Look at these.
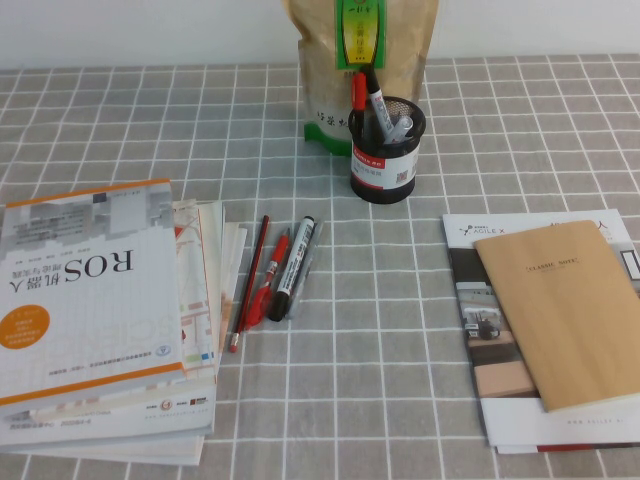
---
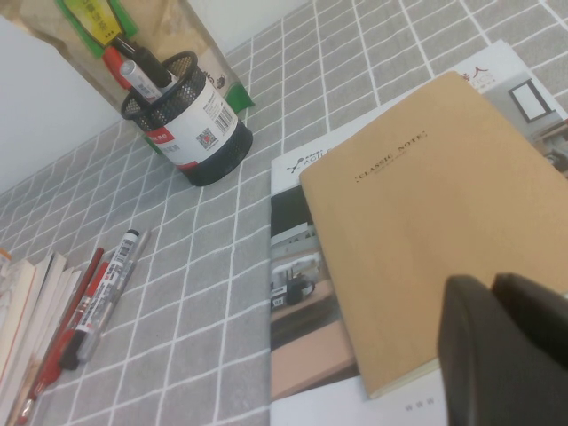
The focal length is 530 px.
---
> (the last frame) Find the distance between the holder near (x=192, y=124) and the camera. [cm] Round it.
48 centimetres
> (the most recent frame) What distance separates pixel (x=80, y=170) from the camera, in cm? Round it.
75 centimetres
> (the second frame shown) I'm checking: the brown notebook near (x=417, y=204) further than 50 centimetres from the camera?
no
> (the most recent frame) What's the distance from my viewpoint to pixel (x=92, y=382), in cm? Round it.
43 centimetres
